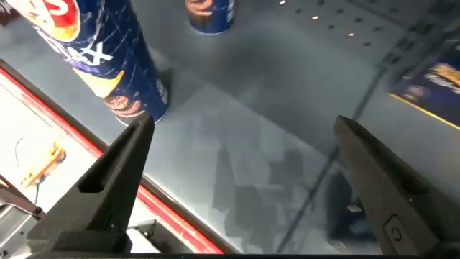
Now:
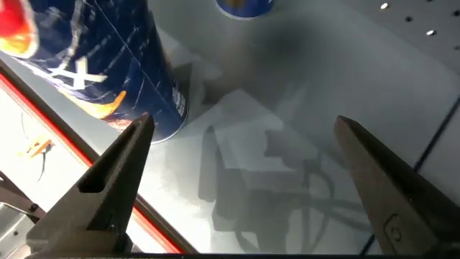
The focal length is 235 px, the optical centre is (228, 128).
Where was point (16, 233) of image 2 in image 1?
[22, 233]
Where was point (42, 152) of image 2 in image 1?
[33, 184]
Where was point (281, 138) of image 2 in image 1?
[245, 119]
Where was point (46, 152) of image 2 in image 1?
[37, 184]
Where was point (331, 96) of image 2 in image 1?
[282, 86]
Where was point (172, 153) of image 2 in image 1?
[159, 136]
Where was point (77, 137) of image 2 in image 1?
[83, 127]
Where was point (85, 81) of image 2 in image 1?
[100, 59]
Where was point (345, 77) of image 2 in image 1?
[291, 71]
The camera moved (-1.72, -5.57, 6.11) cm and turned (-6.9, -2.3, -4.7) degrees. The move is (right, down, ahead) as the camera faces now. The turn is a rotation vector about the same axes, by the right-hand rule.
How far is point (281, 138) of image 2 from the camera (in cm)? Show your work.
In image 1: (245, 119)
Lens distortion: small
Without the rotation = (245, 119) rotated by (6.9, 2.3, 4.7) degrees = (257, 92)
Parallax in y = 92 - 138 = -46 px
Pixels from centre = 92 - 128 = -36 px
Depth = (focal length · move down - pixels from centre · move ahead) / parallax = (235 · (-5.57) - (-36) · 6.11) / (-46) = (-1308.95 - (-219.96)) / (-46) = -1088.99 / (-46) = 23.7 cm
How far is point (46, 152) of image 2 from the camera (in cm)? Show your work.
In image 1: (37, 184)
Lens distortion: small
Without the rotation = (37, 184) rotated by (6.9, 2.3, 4.7) degrees = (53, 139)
Parallax in y = 139 - 152 = -13 px
Pixels from centre = 139 - 128 = 11 px
Depth = (focal length · move down - pixels from centre · move ahead) / parallax = (235 · (-5.57) - 11 · 6.11) / (-13) = (-1308.95 - 67.21) / (-13) = -1376.16 / (-13) = 105.9 cm
